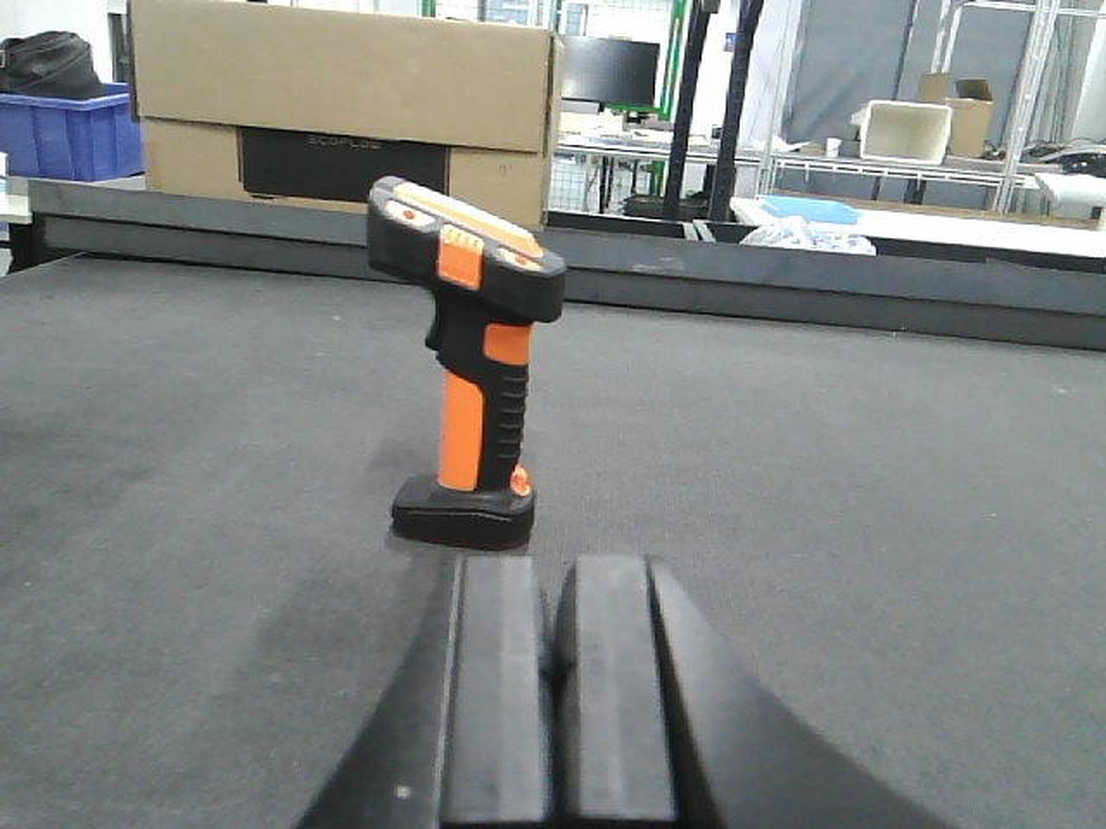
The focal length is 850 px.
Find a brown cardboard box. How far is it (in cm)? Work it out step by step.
Position in the image: (225, 68)
Edges: (137, 91), (554, 129)
Apparent size = sqrt((554 - 137)^2 + (129 - 91)^2) = 419 px
Physical size ≈ 47.1 cm
Distance = focal length * physical size / apparent size = 850 * 47.1 / 419 = 95.5 cm
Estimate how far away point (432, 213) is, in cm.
40.5
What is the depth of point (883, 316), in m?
0.982
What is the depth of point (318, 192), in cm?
100.8
